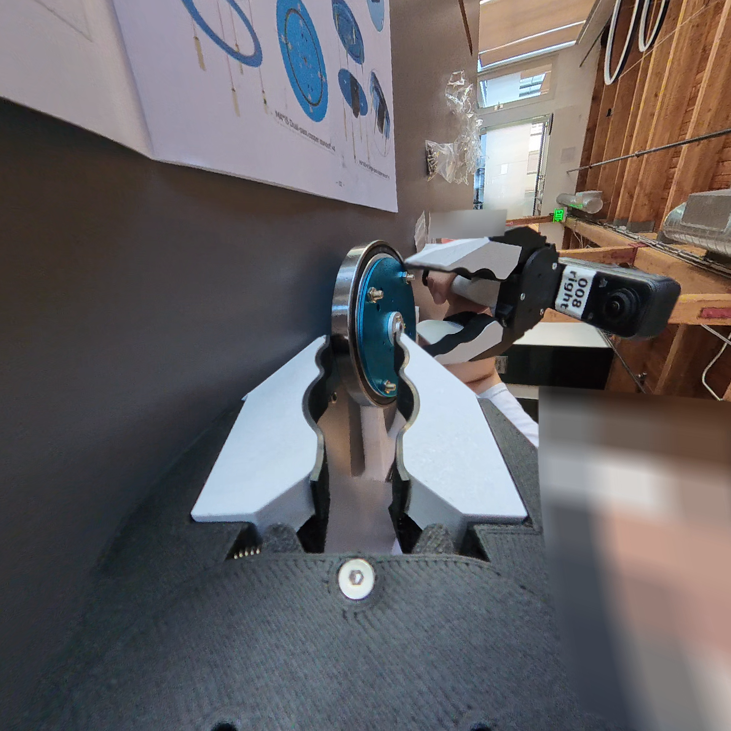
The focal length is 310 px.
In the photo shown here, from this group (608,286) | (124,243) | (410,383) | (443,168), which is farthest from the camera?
(443,168)

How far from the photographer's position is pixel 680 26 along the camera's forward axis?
12.610ft

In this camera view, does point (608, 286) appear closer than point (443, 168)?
Yes

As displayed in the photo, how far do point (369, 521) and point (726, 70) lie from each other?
5664 millimetres

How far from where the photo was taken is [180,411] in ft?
0.289

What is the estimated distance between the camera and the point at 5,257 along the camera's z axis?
5.5 cm

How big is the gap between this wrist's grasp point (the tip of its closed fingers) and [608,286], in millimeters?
201

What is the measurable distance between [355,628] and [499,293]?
10.66 inches

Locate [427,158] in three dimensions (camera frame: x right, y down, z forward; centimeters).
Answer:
(7.0, -23.3, 34.5)

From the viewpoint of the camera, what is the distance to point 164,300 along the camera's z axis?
0.268 feet

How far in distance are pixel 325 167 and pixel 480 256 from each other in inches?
4.65

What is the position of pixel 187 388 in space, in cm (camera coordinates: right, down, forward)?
(-5.2, 0.7, 8.9)

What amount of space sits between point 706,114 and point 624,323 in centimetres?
541.4

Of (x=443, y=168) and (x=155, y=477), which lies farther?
(x=443, y=168)

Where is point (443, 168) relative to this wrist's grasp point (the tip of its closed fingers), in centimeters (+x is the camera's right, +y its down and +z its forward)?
(9.3, -21.8, 20.8)

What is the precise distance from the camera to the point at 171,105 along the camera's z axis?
0.257 feet

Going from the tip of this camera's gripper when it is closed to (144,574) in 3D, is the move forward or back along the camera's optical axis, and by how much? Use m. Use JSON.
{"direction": "back", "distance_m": 0.098}

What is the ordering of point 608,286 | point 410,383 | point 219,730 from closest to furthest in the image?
1. point 219,730
2. point 410,383
3. point 608,286

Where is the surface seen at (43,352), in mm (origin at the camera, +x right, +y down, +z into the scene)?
(-63, -2, 60)

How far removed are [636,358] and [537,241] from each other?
5.823 m

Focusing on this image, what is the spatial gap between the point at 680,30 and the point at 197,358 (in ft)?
22.756

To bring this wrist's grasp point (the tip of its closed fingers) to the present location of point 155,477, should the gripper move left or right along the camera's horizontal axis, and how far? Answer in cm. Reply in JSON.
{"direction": "left", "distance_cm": 5.6}

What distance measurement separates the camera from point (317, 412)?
0.355 ft

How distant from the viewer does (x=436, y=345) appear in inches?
9.38

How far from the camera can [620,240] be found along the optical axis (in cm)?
454.3

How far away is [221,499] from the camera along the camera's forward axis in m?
0.067

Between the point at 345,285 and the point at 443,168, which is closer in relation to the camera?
the point at 345,285
